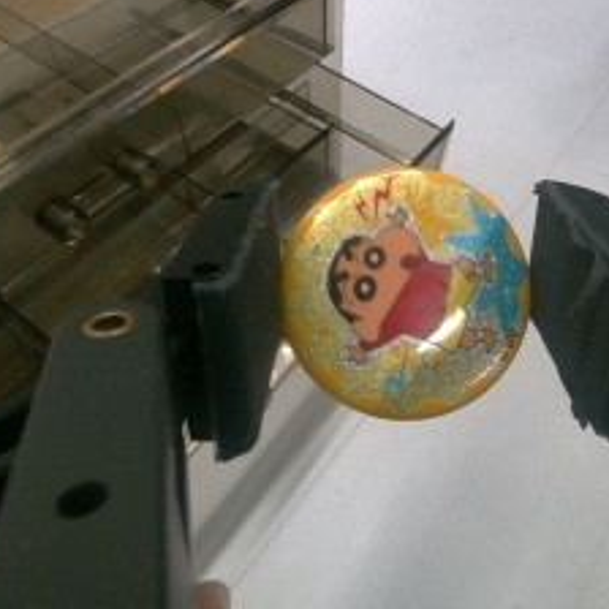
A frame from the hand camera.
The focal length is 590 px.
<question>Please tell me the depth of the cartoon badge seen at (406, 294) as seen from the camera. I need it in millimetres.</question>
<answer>92</answer>
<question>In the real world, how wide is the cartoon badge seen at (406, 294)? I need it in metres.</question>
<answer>0.039</answer>
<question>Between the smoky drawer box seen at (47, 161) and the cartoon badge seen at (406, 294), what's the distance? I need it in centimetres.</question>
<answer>10.9</answer>
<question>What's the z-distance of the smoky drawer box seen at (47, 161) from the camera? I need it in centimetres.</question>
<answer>14.9</answer>
